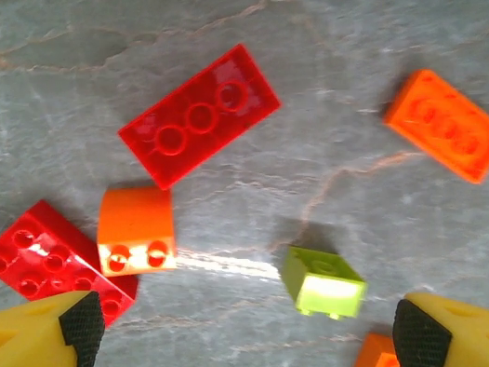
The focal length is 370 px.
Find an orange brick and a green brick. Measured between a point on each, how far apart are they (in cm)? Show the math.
Orange brick: pixel (430, 113), depth ≈ 18.7 cm
Green brick: pixel (321, 282), depth ≈ 17.1 cm
Gap across the image ≈ 10.2 cm
Depth gap = 18.7 - 17.1 = 1.6 cm
Straight-line distance = √(gap across the image² + depth gap²) = √(10.2² + 1.6²) = 10.3 cm
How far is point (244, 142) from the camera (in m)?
0.183
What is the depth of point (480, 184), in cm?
21.1
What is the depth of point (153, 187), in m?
0.179
